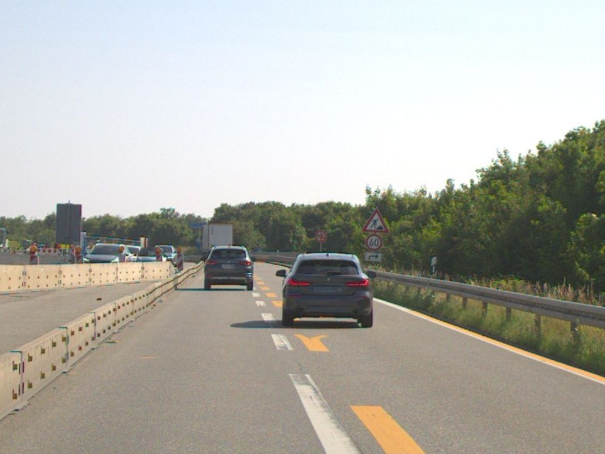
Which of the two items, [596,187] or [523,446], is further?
[596,187]

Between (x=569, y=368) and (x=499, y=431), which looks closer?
(x=499, y=431)

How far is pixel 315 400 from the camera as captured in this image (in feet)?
70.3

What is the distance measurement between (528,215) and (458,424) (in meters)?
55.4

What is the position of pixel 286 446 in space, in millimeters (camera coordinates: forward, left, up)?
(16303, 117, -1650)

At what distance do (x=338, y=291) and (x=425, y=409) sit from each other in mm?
20338

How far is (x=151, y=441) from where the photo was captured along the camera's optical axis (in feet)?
54.6

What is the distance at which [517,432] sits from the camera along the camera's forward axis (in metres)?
18.3

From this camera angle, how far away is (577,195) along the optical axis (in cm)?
6887

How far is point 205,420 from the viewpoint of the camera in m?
18.9

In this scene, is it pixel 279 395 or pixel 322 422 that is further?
pixel 279 395

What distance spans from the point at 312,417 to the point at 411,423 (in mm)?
900

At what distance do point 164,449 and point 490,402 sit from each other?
6.44 metres

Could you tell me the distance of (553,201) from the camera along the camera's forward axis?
70.5 m

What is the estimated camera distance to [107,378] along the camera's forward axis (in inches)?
969

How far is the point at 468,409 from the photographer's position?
67.5 ft

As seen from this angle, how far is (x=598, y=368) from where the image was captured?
2797cm

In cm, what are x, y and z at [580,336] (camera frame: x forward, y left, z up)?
(3318, -429, -167)

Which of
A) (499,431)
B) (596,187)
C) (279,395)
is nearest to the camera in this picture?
(499,431)

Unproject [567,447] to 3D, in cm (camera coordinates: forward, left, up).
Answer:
(1698, -209, -173)

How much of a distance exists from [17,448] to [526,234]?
54.0 m

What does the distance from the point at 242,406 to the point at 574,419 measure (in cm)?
315

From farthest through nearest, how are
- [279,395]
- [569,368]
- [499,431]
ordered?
[569,368]
[279,395]
[499,431]
